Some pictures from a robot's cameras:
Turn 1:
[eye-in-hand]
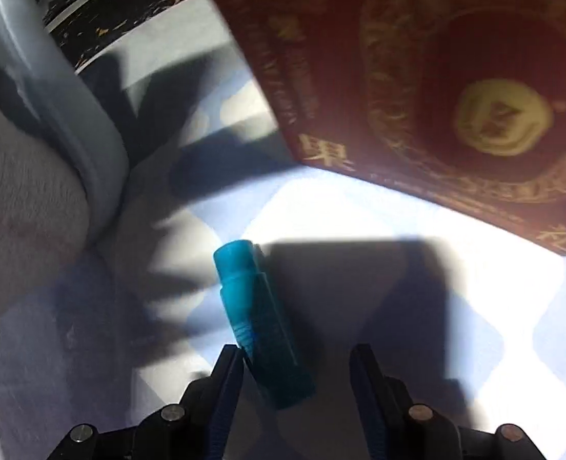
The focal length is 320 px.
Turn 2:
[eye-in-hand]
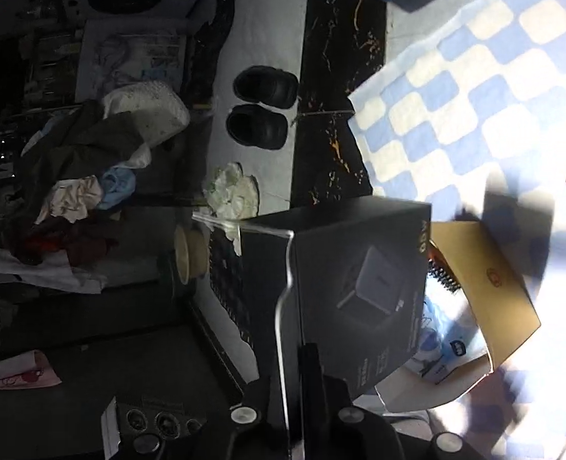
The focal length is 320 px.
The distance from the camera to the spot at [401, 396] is 316 mm.
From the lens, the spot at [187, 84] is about 1407 mm away.
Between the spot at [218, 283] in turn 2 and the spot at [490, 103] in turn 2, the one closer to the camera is the spot at [490, 103] in turn 2.
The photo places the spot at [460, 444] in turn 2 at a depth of 56 mm.
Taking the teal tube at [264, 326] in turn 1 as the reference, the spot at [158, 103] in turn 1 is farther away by 82 mm.
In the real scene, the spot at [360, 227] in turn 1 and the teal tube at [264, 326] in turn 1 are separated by 59 mm, point to point.
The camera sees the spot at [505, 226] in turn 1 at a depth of 112 mm.
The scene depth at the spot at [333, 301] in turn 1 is 129 mm.
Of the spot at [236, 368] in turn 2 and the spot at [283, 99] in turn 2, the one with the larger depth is the spot at [236, 368] in turn 2.
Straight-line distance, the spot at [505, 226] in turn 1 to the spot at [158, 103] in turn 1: 216 mm.
